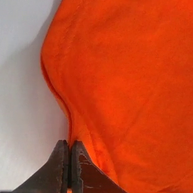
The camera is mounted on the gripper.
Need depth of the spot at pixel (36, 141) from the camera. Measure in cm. 18 cm
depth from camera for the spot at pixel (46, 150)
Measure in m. 0.18 m
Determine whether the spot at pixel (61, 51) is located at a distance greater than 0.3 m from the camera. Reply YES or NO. NO
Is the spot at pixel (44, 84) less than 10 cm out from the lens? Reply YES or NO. NO
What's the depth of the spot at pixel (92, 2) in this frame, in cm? 18 cm
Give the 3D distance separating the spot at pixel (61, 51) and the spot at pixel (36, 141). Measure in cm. 6 cm
